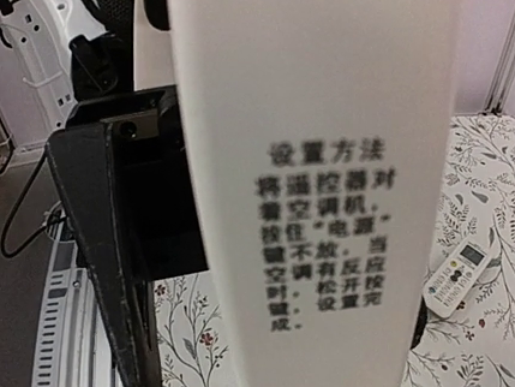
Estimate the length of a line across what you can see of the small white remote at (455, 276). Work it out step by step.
Real size ≈ 4.6 cm
Endpoints: (440, 266), (470, 287)
Size in pixels = √((470 − 440)² + (287 − 266)²) = 37 px
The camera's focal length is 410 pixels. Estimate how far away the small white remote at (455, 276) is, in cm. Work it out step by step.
Distance from the camera = focal length × real size ÷ size in pixels = 410 × 4.6 ÷ 37 = 51.0 cm
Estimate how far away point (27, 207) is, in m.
0.56
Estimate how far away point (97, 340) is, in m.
0.43
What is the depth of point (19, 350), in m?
0.40
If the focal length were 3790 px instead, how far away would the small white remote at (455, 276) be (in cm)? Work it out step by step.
Distance from the camera = focal length × real size ÷ size in pixels = 3790 × 4.6 ÷ 37 = 471.2 cm
